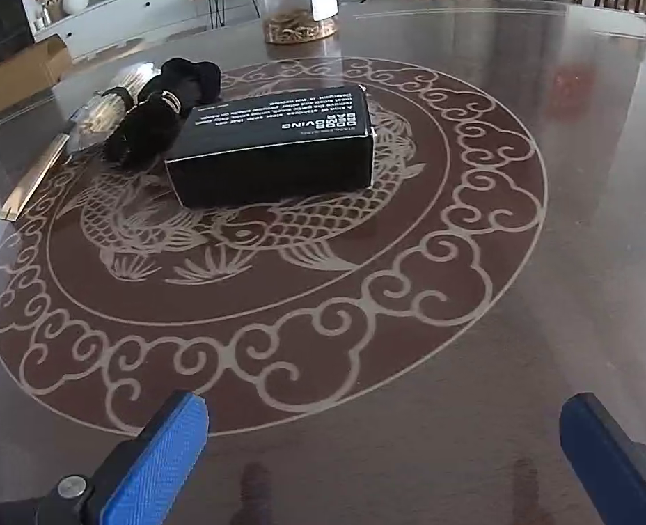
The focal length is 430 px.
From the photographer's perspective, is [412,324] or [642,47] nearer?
[412,324]

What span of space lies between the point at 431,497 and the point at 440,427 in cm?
2.5

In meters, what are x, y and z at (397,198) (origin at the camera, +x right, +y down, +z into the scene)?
(0.038, -0.034, 0.218)

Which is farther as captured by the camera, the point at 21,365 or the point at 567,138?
the point at 567,138

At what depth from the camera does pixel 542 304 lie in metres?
0.161

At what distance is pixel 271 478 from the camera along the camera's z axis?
131mm

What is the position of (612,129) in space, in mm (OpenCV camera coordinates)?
(207, -100, 249)

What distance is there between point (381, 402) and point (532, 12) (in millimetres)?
581

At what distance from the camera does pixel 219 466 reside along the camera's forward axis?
0.136 meters

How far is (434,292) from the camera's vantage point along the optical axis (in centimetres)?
17.4

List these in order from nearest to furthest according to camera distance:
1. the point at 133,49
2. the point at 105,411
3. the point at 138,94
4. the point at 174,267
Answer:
1. the point at 105,411
2. the point at 174,267
3. the point at 138,94
4. the point at 133,49

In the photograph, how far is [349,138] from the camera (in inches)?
7.81

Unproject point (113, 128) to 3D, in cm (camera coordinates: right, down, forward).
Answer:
(-16.2, -10.1, 28.8)

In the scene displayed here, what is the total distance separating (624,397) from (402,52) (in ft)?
1.144

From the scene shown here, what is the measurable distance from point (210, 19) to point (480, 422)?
280.0 cm

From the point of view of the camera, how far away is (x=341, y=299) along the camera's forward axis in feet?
0.586

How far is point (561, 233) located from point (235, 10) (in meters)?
2.669

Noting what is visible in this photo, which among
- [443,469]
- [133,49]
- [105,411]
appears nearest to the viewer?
[443,469]

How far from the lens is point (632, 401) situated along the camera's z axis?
0.124 m

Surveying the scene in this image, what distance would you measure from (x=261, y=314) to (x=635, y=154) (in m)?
0.259

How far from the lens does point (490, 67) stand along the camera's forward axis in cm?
32.8

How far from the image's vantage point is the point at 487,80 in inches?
12.20

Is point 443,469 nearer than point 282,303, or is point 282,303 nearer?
point 443,469
